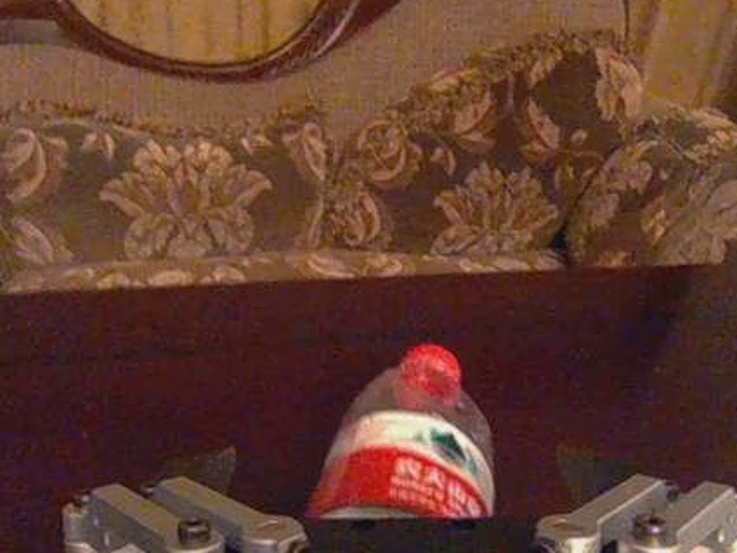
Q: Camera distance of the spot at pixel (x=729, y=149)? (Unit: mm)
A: 1327 millimeters
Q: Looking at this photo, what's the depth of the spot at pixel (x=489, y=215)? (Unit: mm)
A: 1483 millimeters
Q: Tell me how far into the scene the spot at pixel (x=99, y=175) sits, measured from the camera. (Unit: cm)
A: 123 centimeters
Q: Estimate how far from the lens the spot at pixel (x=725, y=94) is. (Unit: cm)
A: 267 centimeters
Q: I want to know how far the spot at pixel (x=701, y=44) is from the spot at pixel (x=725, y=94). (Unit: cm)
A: 25 centimeters
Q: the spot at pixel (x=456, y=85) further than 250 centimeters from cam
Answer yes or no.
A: no
